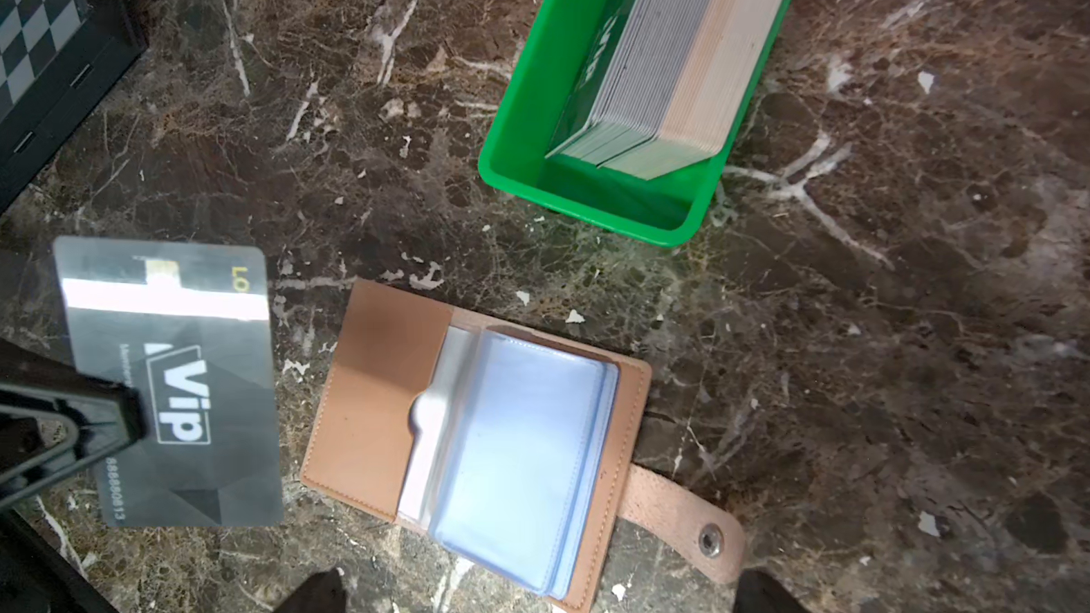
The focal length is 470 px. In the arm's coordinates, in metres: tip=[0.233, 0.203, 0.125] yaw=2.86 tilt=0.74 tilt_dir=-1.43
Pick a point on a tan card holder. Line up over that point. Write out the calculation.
Tan card holder: at (371, 405)
Going straight down, the gripper lands at: (621, 511)
Error right in the picture ≈ -0.123 m
Error up in the picture ≈ 0.044 m
Picture right, in the arm's axes = (cos(yaw), sin(yaw)) = (cos(2.86), sin(2.86)) = (-0.961, 0.278)
Picture up, in the arm's axes = (-sin(yaw), cos(yaw)) = (-0.278, -0.961)
Move = error right × picture right + error up × picture up = -0.123 × (-0.961, 0.278) + 0.044 × (-0.278, -0.961) = (0.106, -0.076) m
New position = tip + move = (0.233, 0.203) + (0.106, -0.076) = (0.339, 0.127) m
Length of the move = √(0.106² + (-0.076)²) = 0.130 m
Lined up to begin with (within 0.02 m)? 0.130 ≥ 0.02, so no
